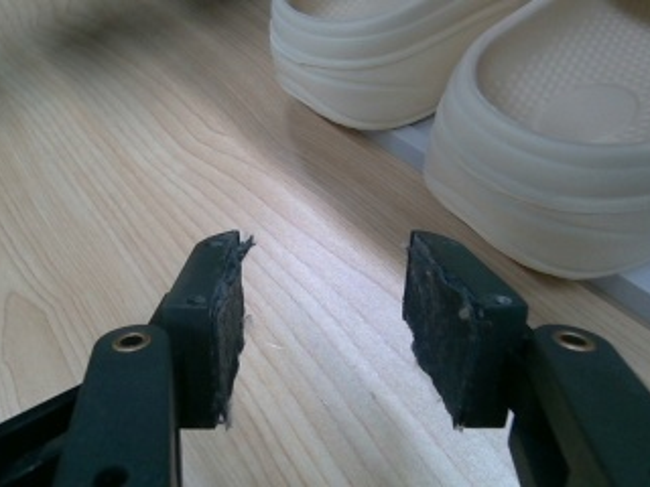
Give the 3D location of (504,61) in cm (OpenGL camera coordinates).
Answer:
(6.1, 6.3, -15.7)

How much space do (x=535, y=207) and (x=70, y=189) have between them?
0.712 feet

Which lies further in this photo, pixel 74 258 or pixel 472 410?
pixel 74 258

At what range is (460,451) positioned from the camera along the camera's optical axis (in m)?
0.141

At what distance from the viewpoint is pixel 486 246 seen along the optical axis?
180mm

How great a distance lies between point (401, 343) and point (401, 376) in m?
0.012

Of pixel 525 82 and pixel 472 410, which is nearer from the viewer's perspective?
pixel 472 410

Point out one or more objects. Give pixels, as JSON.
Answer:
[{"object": "cream shoes", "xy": [571, 130]}]

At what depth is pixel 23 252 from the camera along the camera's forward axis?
0.204 meters

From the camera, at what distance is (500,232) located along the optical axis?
14.3 cm

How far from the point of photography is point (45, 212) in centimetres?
21.7

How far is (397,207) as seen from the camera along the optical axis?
0.195m

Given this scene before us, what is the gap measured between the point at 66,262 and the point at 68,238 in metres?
0.015

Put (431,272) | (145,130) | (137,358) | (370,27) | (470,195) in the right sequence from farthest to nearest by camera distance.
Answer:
(145,130) → (370,27) → (470,195) → (431,272) → (137,358)

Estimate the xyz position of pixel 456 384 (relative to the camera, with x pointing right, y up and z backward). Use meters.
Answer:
(0.023, -0.025, -0.081)

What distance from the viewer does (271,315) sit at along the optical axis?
0.173 metres

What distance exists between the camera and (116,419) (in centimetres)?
5.3

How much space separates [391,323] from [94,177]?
6.78 inches
